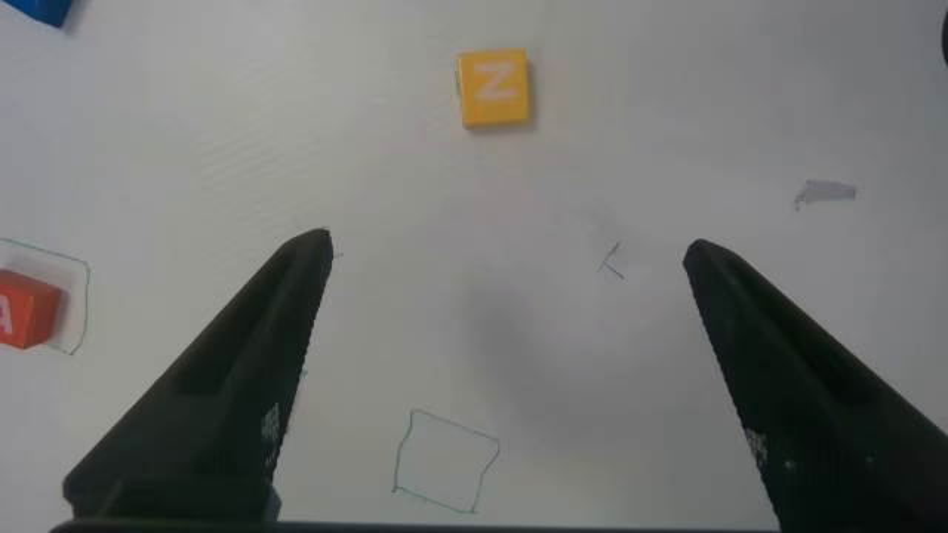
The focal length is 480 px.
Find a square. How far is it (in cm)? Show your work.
Location: (449, 453)
Endpoints: (399, 447), (481, 476)
Size in the image = sqrt((481 - 399)^2 + (476 - 447)^2) = 87 px
True size ≈ 4.7 cm
Distance from the camera = focal length * true size / size in the image = 480 * 4.7 / 87 = 25.9 cm
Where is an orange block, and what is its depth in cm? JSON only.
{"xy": [27, 295], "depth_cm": 22.4}
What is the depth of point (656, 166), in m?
0.228
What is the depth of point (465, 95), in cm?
20.8
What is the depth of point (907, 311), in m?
0.241
